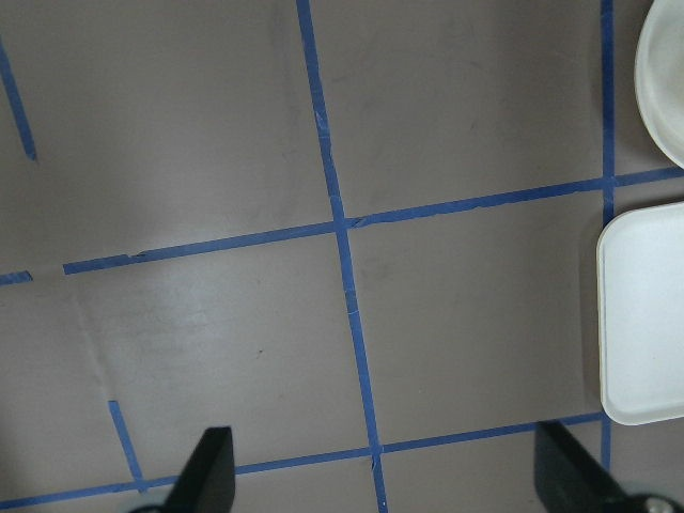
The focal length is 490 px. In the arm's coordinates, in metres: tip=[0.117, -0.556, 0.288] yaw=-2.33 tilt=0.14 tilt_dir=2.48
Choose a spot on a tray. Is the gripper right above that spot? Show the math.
Tray: at (641, 322)
Where the gripper would land: (353, 246)
Error right in the picture ≈ 0.274 m
Error up in the picture ≈ -0.080 m
Picture right, in the arm's axes = (cos(yaw), sin(yaw)) = (cos(-2.33), sin(-2.33)) = (-0.688, -0.725)
Picture up, in the arm's axes = (-sin(yaw), cos(yaw)) = (0.725, -0.688)
Move = error right · picture right + error up · picture up = 0.274 · (-0.688, -0.725) + (-0.080) · (0.725, -0.688) = (-0.247, -0.144) m
New position = tip + move = (0.117, -0.556) + (-0.247, -0.144) = (-0.130, -0.700) m
Distance to move = √((-0.247)² + (-0.144)²) = 0.286 m
Lined up (within 0.02 m)? 0.286 ≥ 0.02, so no
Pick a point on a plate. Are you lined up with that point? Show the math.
Plate: at (663, 55)
Where the gripper would land: (353, 246)
Error right in the picture ≈ 0.252 m
Error up in the picture ≈ 0.158 m
Picture right, in the arm's axes = (cos(yaw), sin(yaw)) = (cos(-2.33), sin(-2.33)) = (-0.688, -0.725)
Picture up, in the arm's axes = (-sin(yaw), cos(yaw)) = (0.725, -0.688)
Move = error right · picture right + error up · picture up = 0.252 · (-0.688, -0.725) + 0.158 · (0.725, -0.688) = (-0.059, -0.291) m
New position = tip + move = (0.117, -0.556) + (-0.059, -0.291) = (0.058, -0.847) m
Distance to move = √((-0.059)² + (-0.291)²) = 0.297 m
Lined up (within 0.02 m)? 0.297 ≥ 0.02, so no
